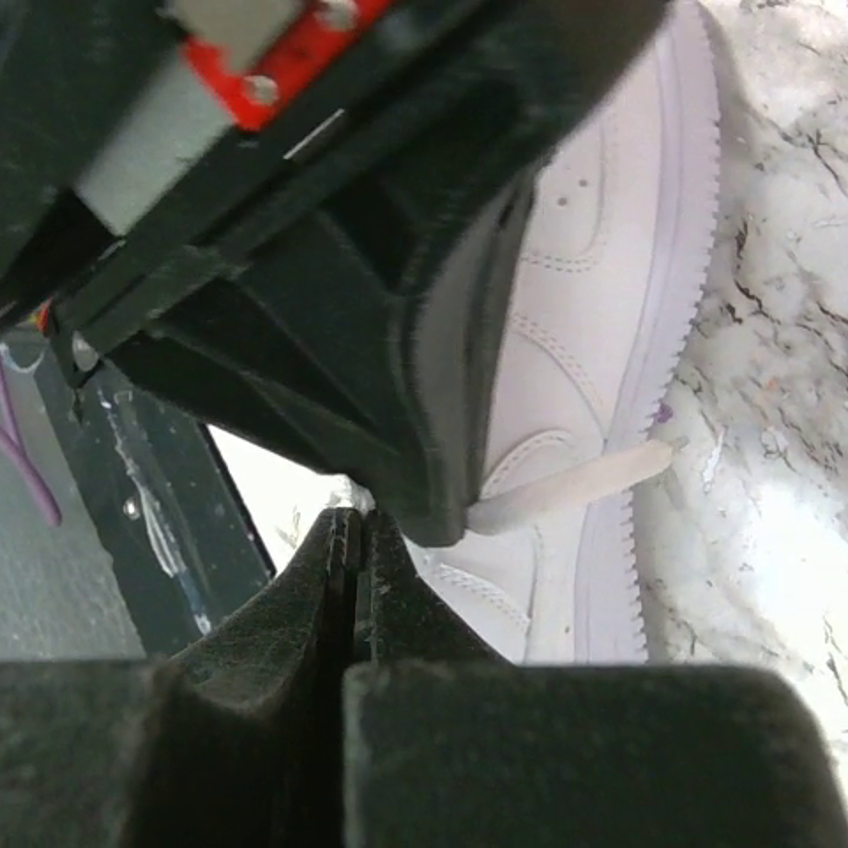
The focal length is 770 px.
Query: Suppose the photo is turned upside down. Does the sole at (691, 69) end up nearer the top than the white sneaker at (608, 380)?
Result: No
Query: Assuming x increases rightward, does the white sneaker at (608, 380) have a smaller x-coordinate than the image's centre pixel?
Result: No
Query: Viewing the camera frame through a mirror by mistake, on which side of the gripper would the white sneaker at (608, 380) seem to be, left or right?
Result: Left
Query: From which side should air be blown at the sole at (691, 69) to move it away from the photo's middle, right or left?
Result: Left
